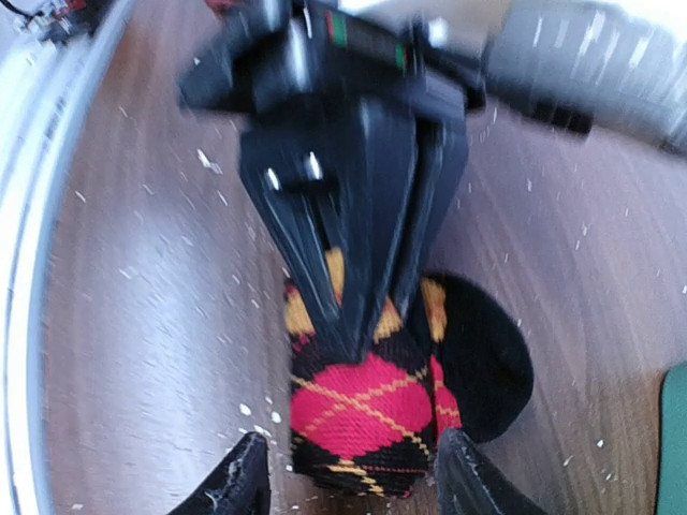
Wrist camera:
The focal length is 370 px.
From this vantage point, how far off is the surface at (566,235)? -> 19.6cm.
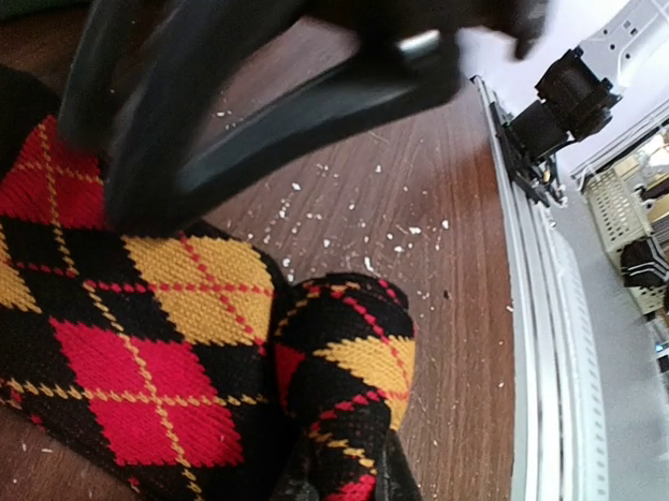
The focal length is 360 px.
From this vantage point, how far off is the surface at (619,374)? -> 27.6cm.
